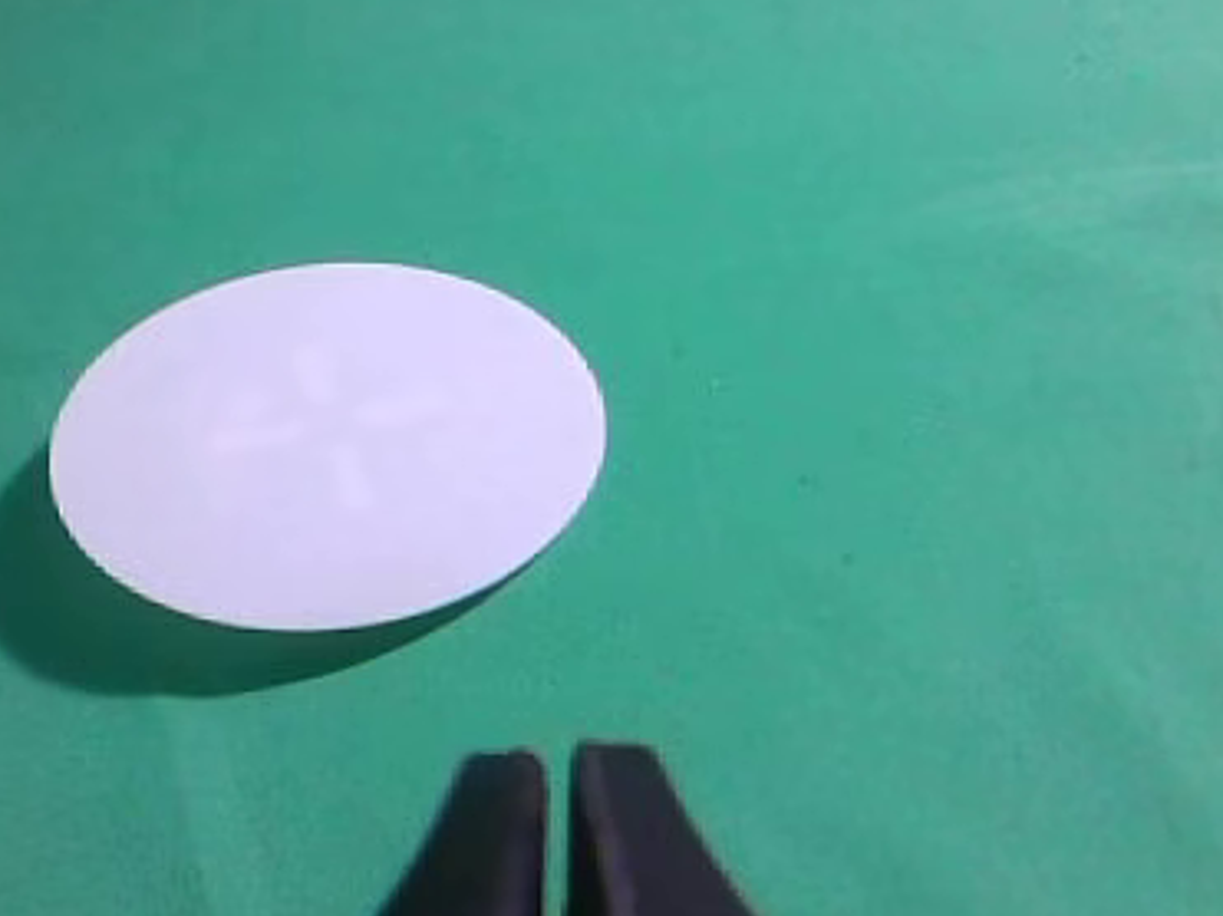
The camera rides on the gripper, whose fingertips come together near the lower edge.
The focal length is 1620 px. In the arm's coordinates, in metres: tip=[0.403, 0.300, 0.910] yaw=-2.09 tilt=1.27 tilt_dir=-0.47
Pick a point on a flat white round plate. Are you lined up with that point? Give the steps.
Flat white round plate: at (324, 443)
Where the gripper would land, going straight down: below the picture
Error right in the picture ≈ -0.065 m
Error up in the picture ≈ 0.196 m
Picture right, in the arm's axes = (cos(yaw), sin(yaw)) = (cos(-2.09), sin(-2.09)) = (-0.496, -0.868)
Picture up, in the arm's axes = (-sin(yaw), cos(yaw)) = (0.868, -0.496)
Move = error right * picture right + error up * picture up = -0.065 * (-0.496, -0.868) + 0.196 * (0.868, -0.496) = (0.202, -0.041) m
Target = tip + move = (0.403, 0.300) + (0.202, -0.041) = (0.605, 0.259) m
Length of the move = sqrt(0.202^2 + (-0.041)^2) = 0.206 m
Lined up (within 0.02 m)? 0.206 >= 0.02, so no
